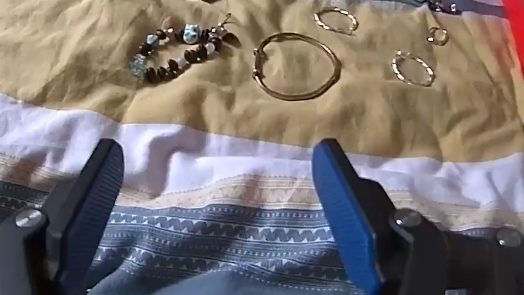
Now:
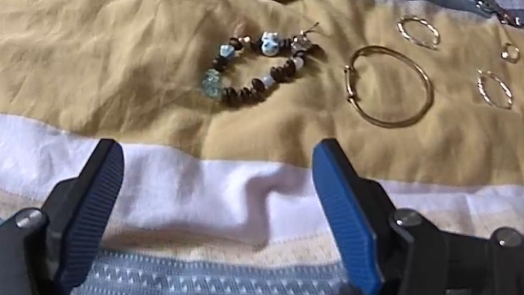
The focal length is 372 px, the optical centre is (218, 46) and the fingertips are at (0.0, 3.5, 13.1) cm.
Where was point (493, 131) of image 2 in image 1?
[401, 105]
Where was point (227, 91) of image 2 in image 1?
[147, 70]
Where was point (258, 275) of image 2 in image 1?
[141, 212]
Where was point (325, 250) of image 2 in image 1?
[202, 199]
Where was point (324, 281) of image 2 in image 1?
[189, 220]
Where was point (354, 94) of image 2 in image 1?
[259, 72]
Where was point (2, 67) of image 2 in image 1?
out of view
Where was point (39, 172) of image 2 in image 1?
out of view
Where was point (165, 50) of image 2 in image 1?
[103, 40]
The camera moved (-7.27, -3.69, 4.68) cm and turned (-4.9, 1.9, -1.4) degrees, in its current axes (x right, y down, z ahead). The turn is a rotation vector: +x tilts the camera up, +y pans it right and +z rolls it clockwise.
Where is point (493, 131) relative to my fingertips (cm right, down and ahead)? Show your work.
Match in image 1: (401, 105)
Lens distortion: too large to triangulate
Depth ≈ 21.1 cm
Right of the camera ≈ 20.0 cm
Down from the camera ≈ 6.2 cm
Offset = (right, down, depth) - fingertips = (20.0, 6.2, 21.1) - (0.0, 3.5, 13.1) = (20.0, 2.7, 8.0) cm
Between the fingers? no
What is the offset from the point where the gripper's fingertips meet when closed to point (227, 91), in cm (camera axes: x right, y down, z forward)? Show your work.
Match in image 1: (147, 70)
Lens distortion: small
Corrected for the turn = (147, 70) rotated by (4.9, -1.9, 1.4) degrees = (134, 36)
Disparity in x = 134 - 227 = -93 px
Pixels from centre = 134 - 218 = -84 px
Depth = (focal length · move right - pixels from centre · move ahead) / disparity = (372 · (-7.27) - (-84) · 4.68) / (-93) = (-2704.44 - (-393.12)) / (-93) = -2311.32 / (-93) = 24.9 cm
Right of the camera = (x - centre x) · depth / focal length = (227 - 218) · 24.9 / 372 = 0.6 cm
Down from the camera = (y - centre y) · depth / focal length = (91 - 46) · 24.9 / 372 = 3.0 cm
Offset = (right, down, depth) - fingertips = (0.6, 3.0, 24.9) - (0.0, 3.5, 13.1) = (0.6, -0.5, 11.8) cm
Between the fingers? no
